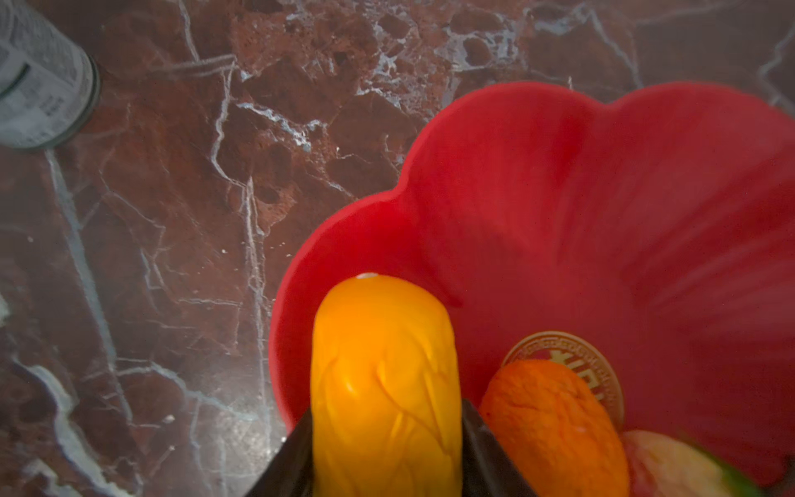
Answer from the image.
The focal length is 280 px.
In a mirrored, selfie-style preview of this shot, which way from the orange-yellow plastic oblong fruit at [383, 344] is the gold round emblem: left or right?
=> left
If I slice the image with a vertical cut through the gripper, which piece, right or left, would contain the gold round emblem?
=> right
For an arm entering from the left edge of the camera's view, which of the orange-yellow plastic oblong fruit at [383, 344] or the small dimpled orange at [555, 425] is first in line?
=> the orange-yellow plastic oblong fruit
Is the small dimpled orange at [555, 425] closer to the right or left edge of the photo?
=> right
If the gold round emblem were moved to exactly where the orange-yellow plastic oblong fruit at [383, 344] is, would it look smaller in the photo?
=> no
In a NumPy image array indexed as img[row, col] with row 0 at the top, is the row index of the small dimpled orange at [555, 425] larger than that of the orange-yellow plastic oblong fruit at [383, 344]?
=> yes
